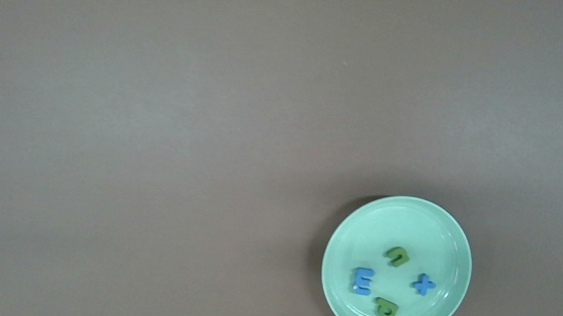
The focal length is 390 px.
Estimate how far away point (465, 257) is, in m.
0.506
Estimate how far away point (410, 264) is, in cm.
52.7
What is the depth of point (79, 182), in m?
0.496
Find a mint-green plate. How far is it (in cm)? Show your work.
Pixel: (413, 224)
Edges: (322, 268), (471, 268)
Apparent span = 471 - 322 = 149 px
Real span ≈ 19.7 cm
Depth = focal length * real span / apparent span = 390 * 19.7 / 149 = 51.6 cm
